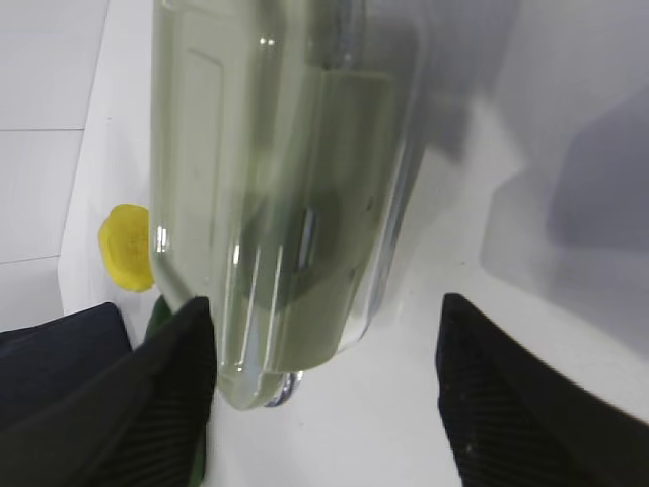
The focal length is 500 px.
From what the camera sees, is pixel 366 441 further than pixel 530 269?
Yes

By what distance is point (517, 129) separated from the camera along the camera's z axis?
129 mm

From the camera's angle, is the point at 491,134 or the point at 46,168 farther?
the point at 46,168

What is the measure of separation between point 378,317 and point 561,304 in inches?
2.85

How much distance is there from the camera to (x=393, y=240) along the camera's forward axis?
17.2cm

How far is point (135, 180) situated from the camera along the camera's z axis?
43.6 cm

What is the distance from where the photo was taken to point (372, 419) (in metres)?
0.19

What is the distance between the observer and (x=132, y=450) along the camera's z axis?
72 millimetres

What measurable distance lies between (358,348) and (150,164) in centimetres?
10.6

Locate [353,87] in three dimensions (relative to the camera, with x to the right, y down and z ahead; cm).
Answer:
(0.6, -3.1, 11.2)

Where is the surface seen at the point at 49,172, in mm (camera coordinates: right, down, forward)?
(-375, -70, 679)

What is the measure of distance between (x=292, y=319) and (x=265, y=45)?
0.07m

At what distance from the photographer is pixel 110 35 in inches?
18.18

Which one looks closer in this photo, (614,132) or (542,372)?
(542,372)

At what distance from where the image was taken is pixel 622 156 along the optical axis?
109mm

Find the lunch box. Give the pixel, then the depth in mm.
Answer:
(275, 194), 122 mm

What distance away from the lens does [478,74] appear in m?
0.14

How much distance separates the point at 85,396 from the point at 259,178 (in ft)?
0.21

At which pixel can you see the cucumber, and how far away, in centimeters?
(157,316), 32.0 centimeters
